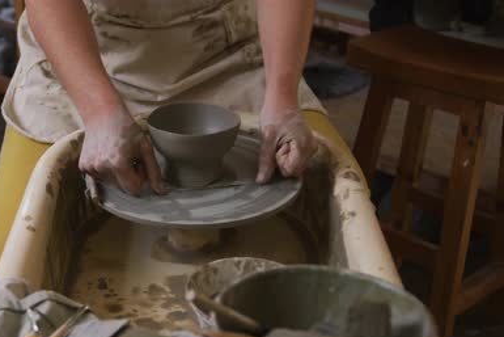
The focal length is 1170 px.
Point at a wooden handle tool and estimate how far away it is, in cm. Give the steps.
Position in the image: (225, 312)
Endpoints: (187, 293), (263, 332)
Size in pixels = √((263 - 187)² + (332 - 293)²) = 85 px
Physical size ≈ 9.3 cm
Distance from the camera = focal length · physical size / size in pixels = 1170 · 9.3 / 85 = 128.0 cm
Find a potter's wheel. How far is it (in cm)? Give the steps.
Position in the image: (212, 197)
Endpoints: (108, 210), (301, 181)
Size in pixels = √((301 - 108)² + (210 - 181)²) = 195 px
Physical size ≈ 27.9 cm
Distance from the camera = focal length · physical size / size in pixels = 1170 · 27.9 / 195 = 167.4 cm
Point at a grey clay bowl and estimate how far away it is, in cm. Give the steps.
Position in the image: (193, 140)
Endpoints: (187, 186), (198, 102)
Size in pixels = √((198 - 187)² + (186 - 102)²) = 85 px
Physical size ≈ 12.2 cm
Distance from the camera = focal length · physical size / size in pixels = 1170 · 12.2 / 85 = 167.9 cm
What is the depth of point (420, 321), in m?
1.266
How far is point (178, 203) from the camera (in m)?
1.666
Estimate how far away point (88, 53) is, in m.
1.913
